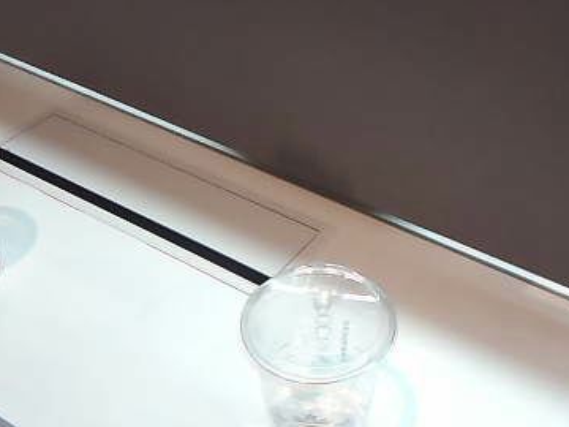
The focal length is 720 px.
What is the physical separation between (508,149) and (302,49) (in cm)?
20.3

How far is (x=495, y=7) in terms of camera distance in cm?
50.8

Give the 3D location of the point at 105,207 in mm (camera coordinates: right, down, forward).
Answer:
(-183, -5, 766)

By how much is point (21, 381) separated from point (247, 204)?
27.9 centimetres

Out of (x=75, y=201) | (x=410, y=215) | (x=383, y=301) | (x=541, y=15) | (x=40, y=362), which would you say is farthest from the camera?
(x=75, y=201)

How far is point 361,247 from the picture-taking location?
0.706 metres

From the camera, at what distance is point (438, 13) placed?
1.770 ft

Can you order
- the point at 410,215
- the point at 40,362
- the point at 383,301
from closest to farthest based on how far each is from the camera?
the point at 383,301 < the point at 40,362 < the point at 410,215

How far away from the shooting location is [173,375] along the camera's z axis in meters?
0.596

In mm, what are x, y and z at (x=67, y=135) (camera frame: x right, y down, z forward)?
(-250, -90, 872)

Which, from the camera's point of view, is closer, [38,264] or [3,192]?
[38,264]

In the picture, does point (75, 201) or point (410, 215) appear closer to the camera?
point (410, 215)

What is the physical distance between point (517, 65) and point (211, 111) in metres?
0.358

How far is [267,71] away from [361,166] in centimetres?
12.5

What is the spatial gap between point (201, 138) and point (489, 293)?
388 mm

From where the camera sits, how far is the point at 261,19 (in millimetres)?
654

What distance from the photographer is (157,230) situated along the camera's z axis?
2.418 feet

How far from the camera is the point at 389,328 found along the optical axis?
0.435m

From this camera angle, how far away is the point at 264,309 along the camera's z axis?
0.449m

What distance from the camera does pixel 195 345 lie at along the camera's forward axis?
2.032 feet

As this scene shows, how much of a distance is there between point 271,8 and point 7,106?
0.431 m

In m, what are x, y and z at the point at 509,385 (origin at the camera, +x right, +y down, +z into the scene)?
(0.185, 0.141, 0.571)

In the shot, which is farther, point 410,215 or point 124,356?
point 410,215
